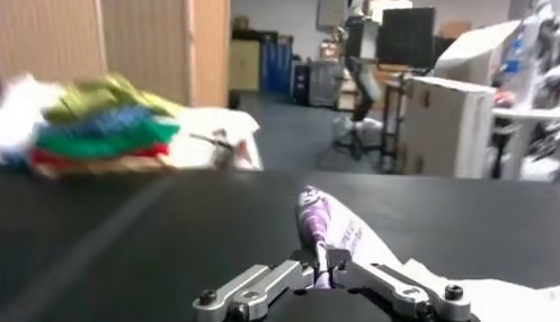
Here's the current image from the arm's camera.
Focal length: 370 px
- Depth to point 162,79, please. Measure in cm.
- Close to 212.1 cm.
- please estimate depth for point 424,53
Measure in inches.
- Point 424,53 sits about 81.2 in away.
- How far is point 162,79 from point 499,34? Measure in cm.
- Somewhere around 207.8 cm.
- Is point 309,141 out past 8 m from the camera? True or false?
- false
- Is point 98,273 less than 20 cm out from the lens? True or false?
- false
